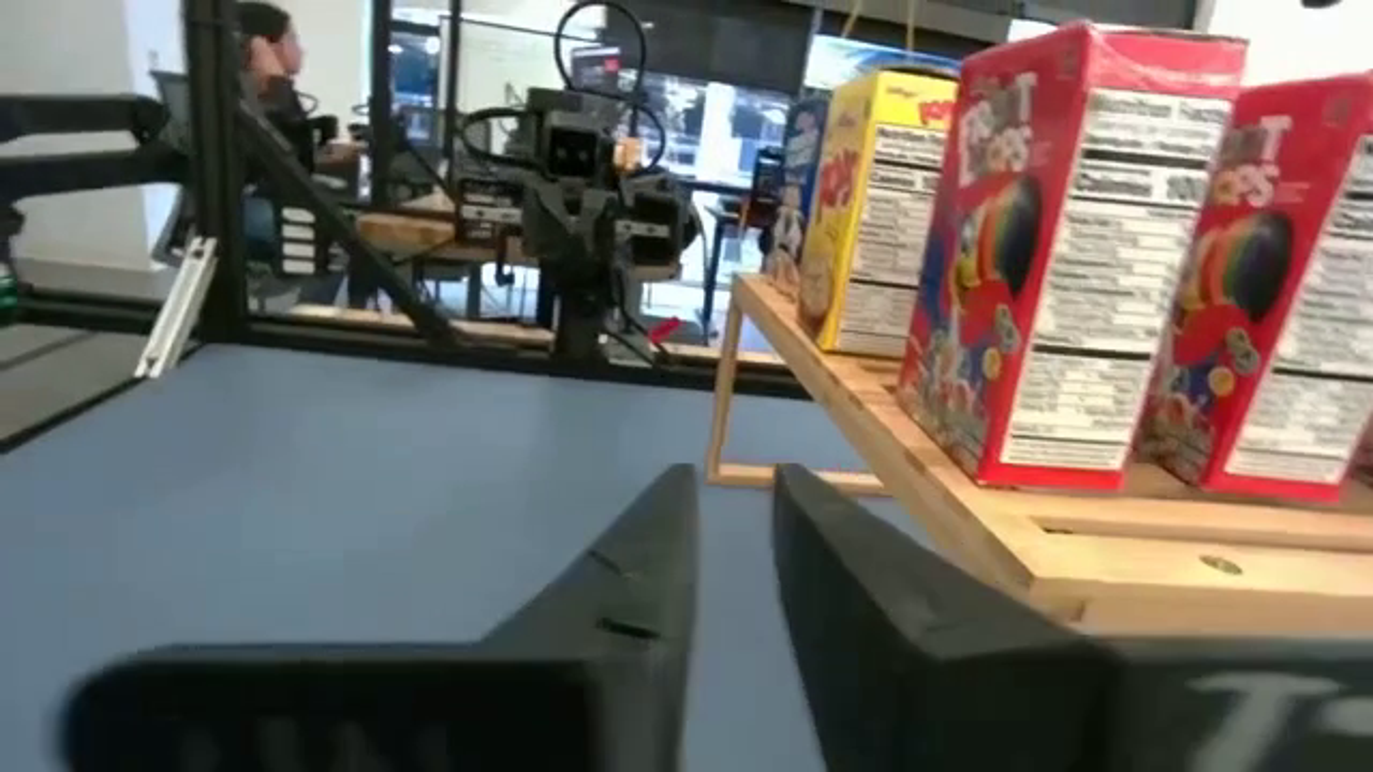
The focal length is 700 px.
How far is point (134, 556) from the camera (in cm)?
37.9
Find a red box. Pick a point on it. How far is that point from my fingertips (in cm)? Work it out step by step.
Where the fingertips would meet: pixel (745, 506), depth ~ 10.9 cm
Red box: pixel (1260, 406), depth ~ 20.0 cm
Ahead = object depth - fingertip depth = 20.0 - 10.9 = 9.1 cm
Right of the fingertips ~ 15.8 cm
Down from the fingertips ~ -1.3 cm
Total distance = sqrt(ahead**2 + right**2 + down**2) = sqrt(9.1**2 + 15.8**2 + (-1.3)**2) = 18.3 cm
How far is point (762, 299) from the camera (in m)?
0.441
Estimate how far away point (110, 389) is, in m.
0.579
